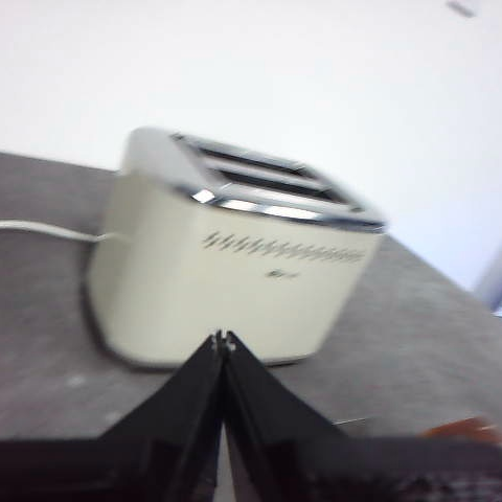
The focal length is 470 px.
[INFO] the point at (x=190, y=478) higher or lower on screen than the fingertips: lower
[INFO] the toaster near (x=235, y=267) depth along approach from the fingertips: 235 mm
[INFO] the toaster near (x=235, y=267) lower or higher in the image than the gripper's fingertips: higher
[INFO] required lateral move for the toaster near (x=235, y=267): right
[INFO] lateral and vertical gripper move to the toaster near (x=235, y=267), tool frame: 11 mm to the right / 72 mm down
